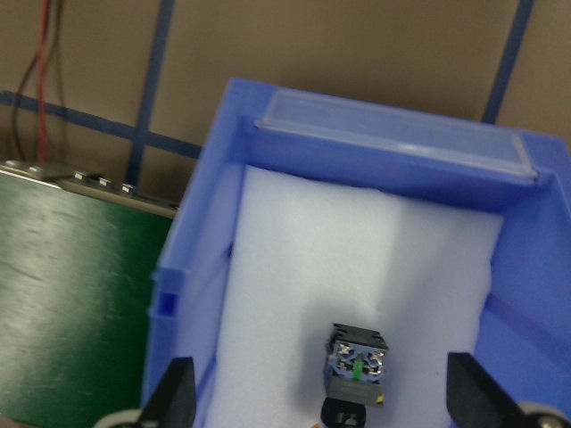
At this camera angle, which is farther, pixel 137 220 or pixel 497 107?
pixel 497 107

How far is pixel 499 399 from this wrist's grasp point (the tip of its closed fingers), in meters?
0.066

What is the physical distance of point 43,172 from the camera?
0.250m

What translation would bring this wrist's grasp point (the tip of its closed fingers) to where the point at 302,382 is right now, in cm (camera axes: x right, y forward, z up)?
(-0.1, 12.5, -5.8)

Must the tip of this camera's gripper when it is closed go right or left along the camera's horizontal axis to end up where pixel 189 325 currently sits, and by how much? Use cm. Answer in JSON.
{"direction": "left", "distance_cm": 5.9}

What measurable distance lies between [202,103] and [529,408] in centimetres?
27.5

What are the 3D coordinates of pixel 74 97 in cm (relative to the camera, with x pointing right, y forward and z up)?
(-15.4, 30.1, 8.5)

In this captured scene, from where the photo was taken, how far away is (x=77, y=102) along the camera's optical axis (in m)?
0.301

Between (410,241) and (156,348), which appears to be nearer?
(156,348)

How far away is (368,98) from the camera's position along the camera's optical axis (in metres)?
0.293

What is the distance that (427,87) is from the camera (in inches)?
11.41

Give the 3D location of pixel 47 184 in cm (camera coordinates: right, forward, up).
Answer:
(-13.9, 24.1, 1.7)

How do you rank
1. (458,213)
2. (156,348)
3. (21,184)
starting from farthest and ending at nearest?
(458,213)
(21,184)
(156,348)

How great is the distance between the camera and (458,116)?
29.2cm

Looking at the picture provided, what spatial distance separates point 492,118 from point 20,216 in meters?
0.312

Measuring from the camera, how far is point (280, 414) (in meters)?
0.287

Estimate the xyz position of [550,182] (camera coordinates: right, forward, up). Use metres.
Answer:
(0.146, 0.230, 0.018)

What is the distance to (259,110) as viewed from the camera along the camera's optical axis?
23.5cm

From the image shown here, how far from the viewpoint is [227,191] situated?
23.5cm

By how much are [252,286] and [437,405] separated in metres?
0.151

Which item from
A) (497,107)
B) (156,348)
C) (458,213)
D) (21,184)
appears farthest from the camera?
(497,107)

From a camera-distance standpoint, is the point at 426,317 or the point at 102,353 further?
the point at 426,317

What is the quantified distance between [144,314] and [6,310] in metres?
0.086

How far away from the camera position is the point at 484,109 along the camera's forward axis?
29.0 cm

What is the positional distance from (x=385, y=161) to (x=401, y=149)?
0.036 feet

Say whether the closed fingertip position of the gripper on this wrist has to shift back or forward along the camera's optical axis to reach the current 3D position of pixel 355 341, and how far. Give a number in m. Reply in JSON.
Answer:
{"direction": "forward", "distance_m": 0.100}

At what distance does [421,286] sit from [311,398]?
107mm
